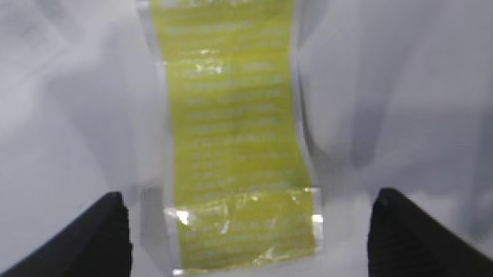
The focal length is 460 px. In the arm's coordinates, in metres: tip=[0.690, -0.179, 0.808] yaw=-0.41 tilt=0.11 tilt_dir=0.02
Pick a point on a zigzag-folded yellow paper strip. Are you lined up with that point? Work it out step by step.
Zigzag-folded yellow paper strip: pixel (232, 117)
Going straight down, the gripper lands at: (247, 203)
Gap right in the picture ~ -0.002 m
Gap up in the picture ~ 0.021 m
Picture right, in the arm's axes = (cos(yaw), sin(yaw)) = (cos(-0.41), sin(-0.41)) = (0.917, -0.399)
Picture up, in the arm's axes = (-sin(yaw), cos(yaw)) = (0.399, 0.917)
Move = gap right * picture right + gap up * picture up = -0.002 * (0.917, -0.399) + 0.021 * (0.399, 0.917) = (0.007, 0.020) m
Goal = tip + move = (0.690, -0.179) + (0.007, 0.020) = (0.697, -0.159) m
Distance to move = sqrt(0.007**2 + 0.020**2) = 0.021 m
Lined up (within 0.02 m)? 0.021 >= 0.02, so no
